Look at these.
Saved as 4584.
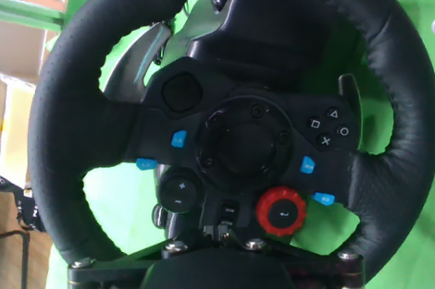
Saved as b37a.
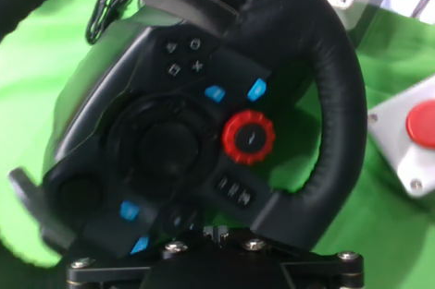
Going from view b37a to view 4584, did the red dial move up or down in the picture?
Down.
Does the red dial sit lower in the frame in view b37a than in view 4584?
No.
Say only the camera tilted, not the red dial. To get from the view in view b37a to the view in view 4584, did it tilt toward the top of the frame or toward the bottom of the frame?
Toward the top of the frame.
